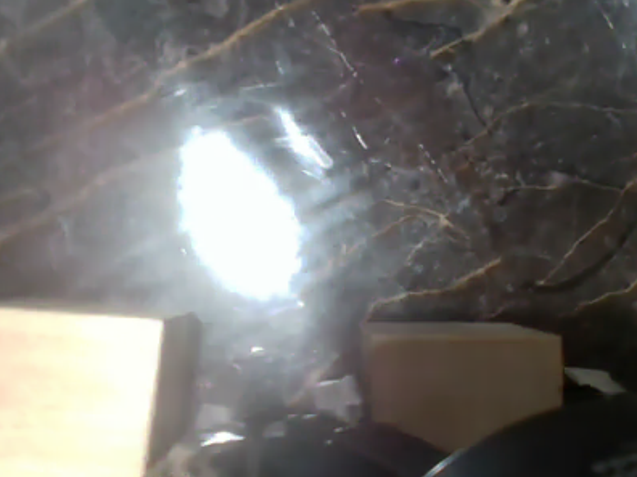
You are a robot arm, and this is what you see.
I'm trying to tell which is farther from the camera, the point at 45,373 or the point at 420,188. The point at 420,188
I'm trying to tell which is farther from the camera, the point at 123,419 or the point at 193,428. The point at 193,428
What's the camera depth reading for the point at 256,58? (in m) 0.237 m
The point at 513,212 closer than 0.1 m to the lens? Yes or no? No
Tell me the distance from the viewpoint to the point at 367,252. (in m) 0.234 m
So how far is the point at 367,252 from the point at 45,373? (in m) 0.102 m
